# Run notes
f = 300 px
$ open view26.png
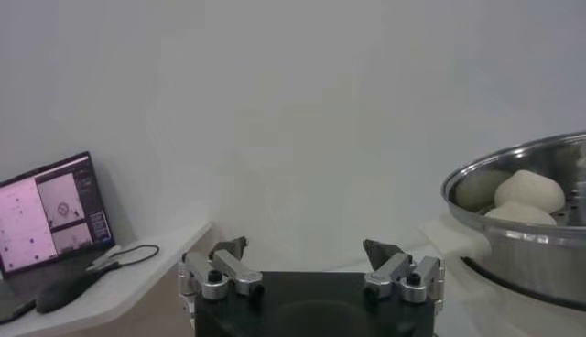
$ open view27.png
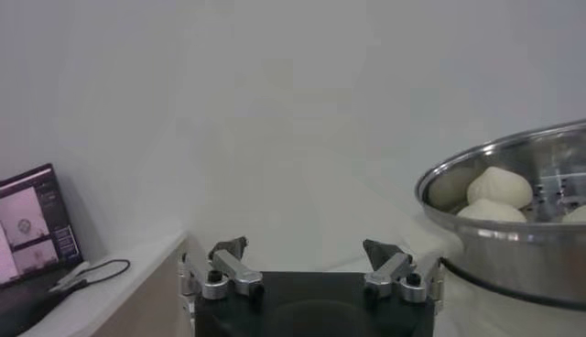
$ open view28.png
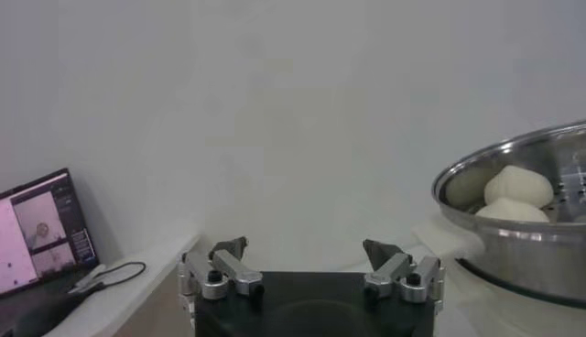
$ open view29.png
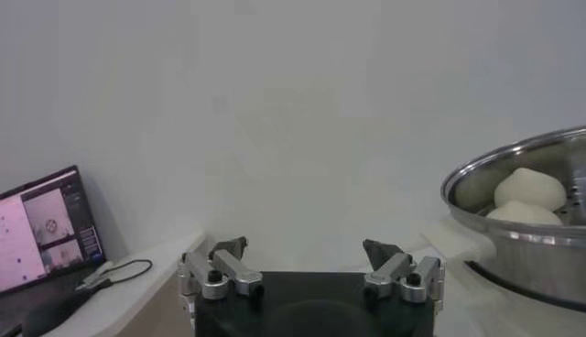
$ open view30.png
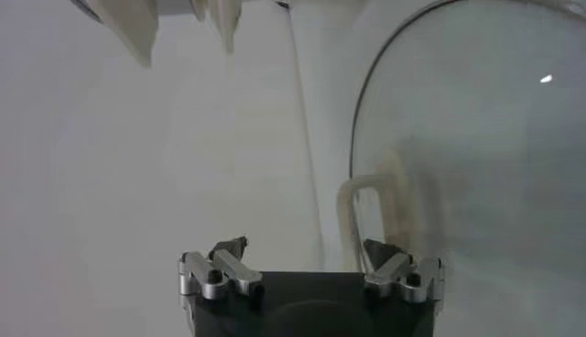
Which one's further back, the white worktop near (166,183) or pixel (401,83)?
the white worktop near (166,183)

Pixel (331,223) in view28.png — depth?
around 27.4 inches

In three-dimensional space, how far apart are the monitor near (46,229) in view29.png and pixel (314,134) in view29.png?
around 27.1 inches

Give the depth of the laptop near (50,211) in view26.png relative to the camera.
around 29.7 inches

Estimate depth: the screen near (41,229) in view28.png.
around 28.2 inches

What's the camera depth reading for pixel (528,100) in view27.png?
around 24.0 inches

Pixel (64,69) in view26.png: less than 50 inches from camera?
yes

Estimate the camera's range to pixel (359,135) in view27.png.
around 26.1 inches

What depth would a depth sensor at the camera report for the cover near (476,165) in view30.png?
around 6.9 inches

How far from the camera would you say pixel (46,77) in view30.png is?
around 18.9 inches

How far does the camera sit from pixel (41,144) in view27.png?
around 27.6 inches

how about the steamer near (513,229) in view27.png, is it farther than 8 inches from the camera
yes

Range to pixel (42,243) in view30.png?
around 18.5 inches

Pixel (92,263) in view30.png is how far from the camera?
around 18.9 inches

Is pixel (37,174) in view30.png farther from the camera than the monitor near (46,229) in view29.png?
no

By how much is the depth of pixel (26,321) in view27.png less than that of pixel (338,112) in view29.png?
7.7 inches

